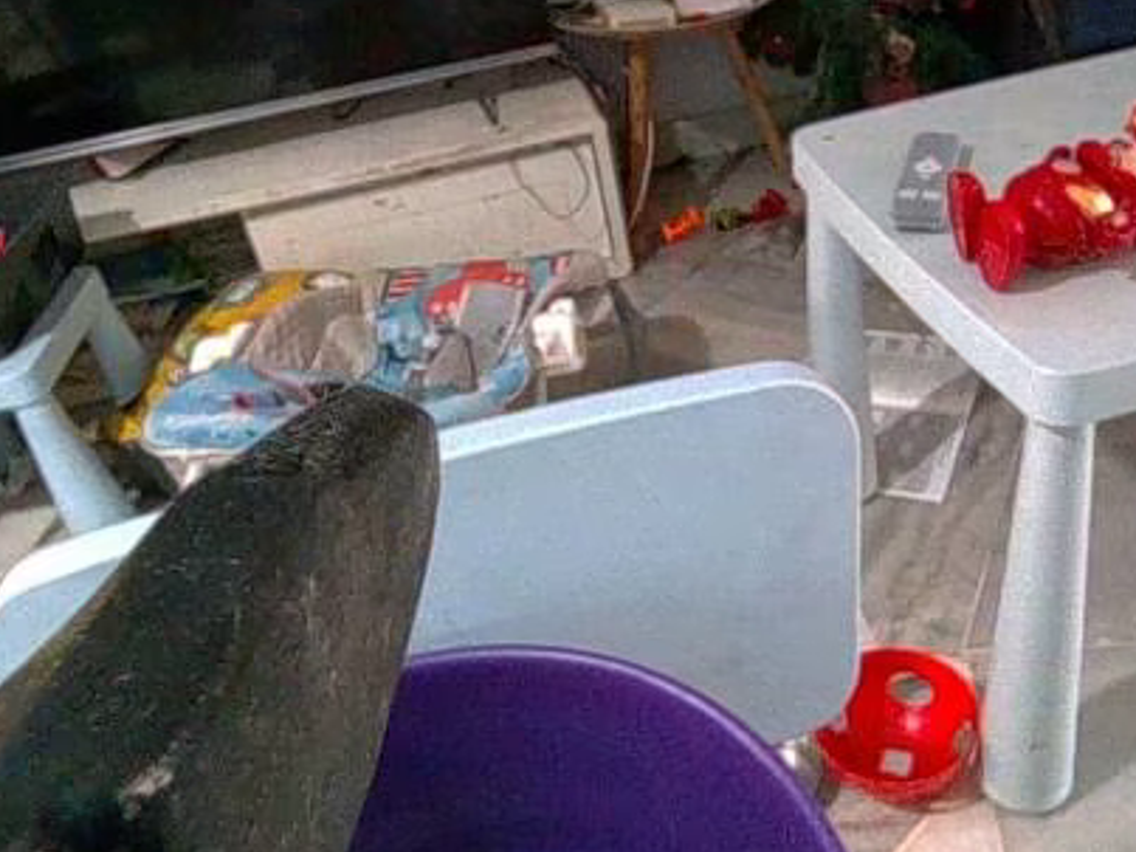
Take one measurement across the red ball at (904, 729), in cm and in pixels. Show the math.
Actual size ≈ 14.3 cm
Edges: (871, 797), (942, 656)
Size in the image = √((942 − 871)² + (797 − 656)²) = 158 px
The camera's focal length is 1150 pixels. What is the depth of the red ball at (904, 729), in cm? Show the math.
Depth = focal length × actual size / size in the image = 1150 × 14.3 / 158 = 104.1 cm
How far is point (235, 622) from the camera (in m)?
0.06
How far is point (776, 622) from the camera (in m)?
0.53
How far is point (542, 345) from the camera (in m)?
1.15
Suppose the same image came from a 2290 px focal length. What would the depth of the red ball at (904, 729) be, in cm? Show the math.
Depth = focal length × actual size / size in the image = 2290 × 14.3 / 158 = 207.3 cm
